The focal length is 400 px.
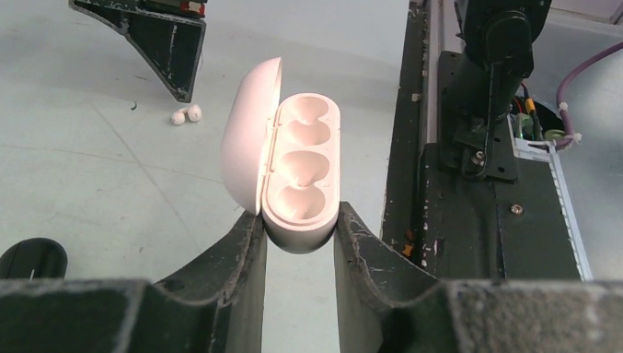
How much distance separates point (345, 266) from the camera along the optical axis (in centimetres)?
9.3

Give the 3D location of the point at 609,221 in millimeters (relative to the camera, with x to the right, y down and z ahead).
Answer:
(255, 38, 337)

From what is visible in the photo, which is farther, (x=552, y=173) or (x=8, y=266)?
(x=552, y=173)

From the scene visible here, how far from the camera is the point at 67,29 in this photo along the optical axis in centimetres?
45.9

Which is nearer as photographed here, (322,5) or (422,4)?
(322,5)

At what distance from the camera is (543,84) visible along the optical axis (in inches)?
18.40

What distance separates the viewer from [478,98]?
370mm

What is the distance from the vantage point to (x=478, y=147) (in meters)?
0.36

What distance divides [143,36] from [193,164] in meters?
0.11

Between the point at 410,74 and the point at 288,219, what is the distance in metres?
0.41

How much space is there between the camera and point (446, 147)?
1.204 ft

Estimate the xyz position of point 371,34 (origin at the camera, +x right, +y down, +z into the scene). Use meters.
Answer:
(0.079, -0.188, 0.515)

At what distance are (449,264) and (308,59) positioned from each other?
0.28 meters

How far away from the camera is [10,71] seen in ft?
1.32

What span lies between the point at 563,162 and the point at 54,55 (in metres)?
0.54

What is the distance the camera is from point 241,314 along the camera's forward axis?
0.08m

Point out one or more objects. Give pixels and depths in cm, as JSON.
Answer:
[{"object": "shut black case", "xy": [28, 258], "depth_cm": 24.9}, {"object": "black base rail", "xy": [470, 217], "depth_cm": 32.7}, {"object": "open pale pink charging case", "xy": [300, 165], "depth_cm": 13.1}]

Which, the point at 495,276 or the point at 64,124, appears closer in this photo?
the point at 495,276
